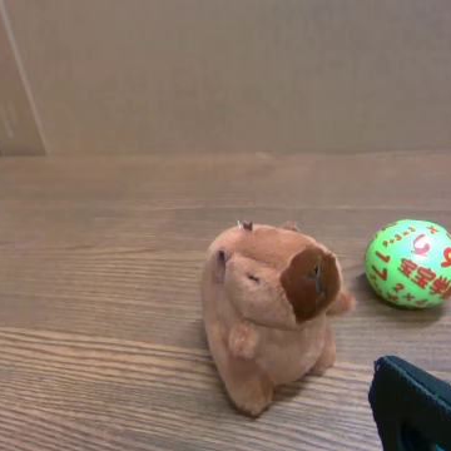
Q: Which way should the gripper drift, right or left, to steer clear of the green ball?
A: Left
Q: Does the green ball sit sideways between the brown plush animal and the image's right edge?
A: Yes
